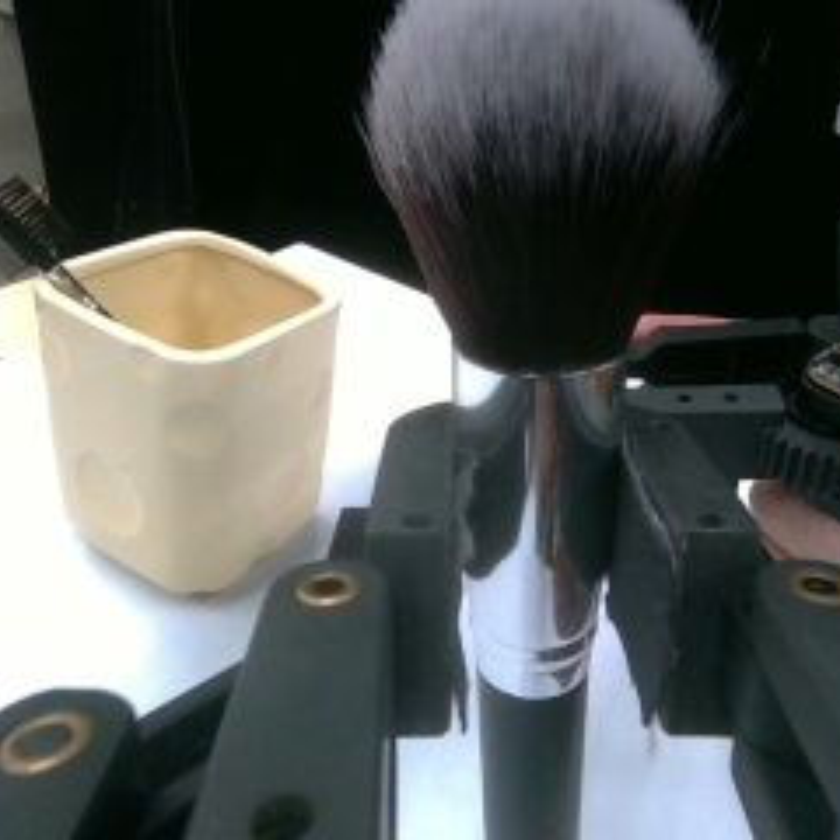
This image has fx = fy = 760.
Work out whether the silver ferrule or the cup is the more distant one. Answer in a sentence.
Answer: Of the silver ferrule and the cup, the more remote from the camera is the cup.
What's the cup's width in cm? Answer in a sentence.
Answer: Edge to edge, the cup spans 9.6 centimetres.
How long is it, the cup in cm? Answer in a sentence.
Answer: Along its longest axis, the cup measures 13.8 centimetres.
